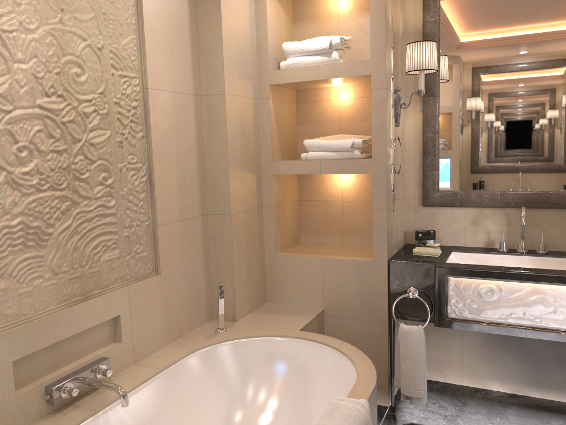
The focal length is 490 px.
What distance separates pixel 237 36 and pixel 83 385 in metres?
1.88

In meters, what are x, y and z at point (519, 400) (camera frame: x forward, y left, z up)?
(2.81, -1.36, -1.08)

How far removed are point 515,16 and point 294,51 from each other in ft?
4.04

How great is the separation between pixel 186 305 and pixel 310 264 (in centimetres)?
77

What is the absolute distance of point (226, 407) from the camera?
2.37m

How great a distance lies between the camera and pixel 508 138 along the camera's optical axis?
2789 mm

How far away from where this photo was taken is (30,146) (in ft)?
5.74

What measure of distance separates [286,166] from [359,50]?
85 centimetres

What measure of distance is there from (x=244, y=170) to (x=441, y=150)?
1195mm

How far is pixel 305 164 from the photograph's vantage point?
283 centimetres

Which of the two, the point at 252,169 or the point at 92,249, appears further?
the point at 252,169

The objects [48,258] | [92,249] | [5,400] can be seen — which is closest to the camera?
[5,400]

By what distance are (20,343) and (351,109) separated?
2.19 m

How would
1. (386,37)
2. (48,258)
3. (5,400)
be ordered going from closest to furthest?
(5,400) → (48,258) → (386,37)

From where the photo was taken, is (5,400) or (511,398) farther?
(511,398)

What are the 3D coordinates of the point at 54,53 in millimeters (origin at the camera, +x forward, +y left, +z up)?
(1830, 853, 591)

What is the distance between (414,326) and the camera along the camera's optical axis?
2.61 metres

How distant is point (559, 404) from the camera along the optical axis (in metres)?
2.76

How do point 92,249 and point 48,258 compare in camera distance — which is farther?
point 92,249

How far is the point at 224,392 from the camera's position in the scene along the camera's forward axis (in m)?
2.40

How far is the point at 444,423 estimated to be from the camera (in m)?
2.61

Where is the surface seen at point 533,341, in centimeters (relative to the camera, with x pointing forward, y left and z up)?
(281, -144, -74)

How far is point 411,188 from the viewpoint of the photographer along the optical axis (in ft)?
10.1
